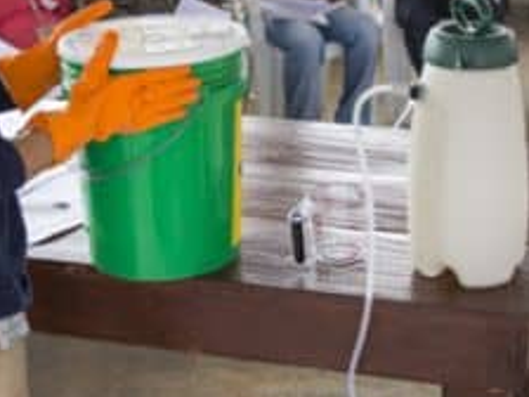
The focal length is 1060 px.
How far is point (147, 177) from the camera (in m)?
1.348
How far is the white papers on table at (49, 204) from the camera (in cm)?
163.4
